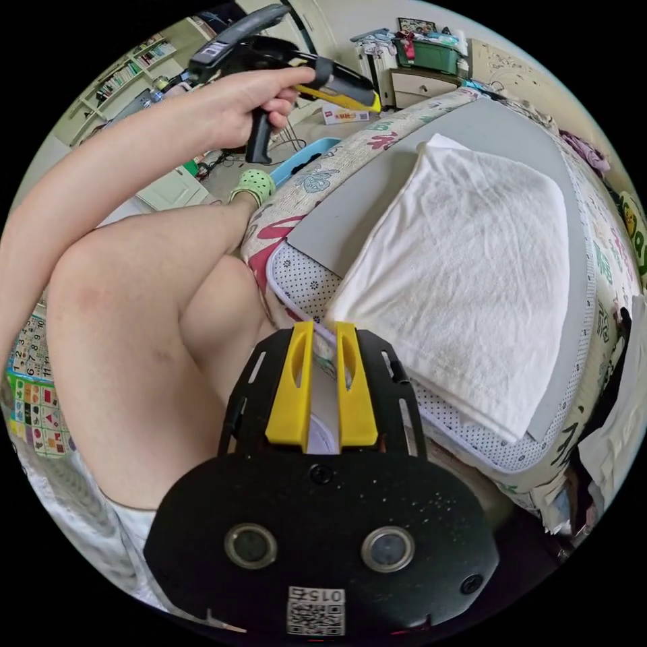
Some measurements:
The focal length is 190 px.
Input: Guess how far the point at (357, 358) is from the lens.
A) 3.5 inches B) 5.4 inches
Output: A) 3.5 inches
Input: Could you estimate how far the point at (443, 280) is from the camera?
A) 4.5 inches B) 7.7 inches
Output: B) 7.7 inches
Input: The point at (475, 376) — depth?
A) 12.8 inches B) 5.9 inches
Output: B) 5.9 inches
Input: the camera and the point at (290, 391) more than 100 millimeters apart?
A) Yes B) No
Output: B) No
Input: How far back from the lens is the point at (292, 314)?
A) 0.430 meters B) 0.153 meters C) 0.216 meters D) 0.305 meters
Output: D) 0.305 meters
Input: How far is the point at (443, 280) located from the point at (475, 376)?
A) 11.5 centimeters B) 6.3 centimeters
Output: A) 11.5 centimeters
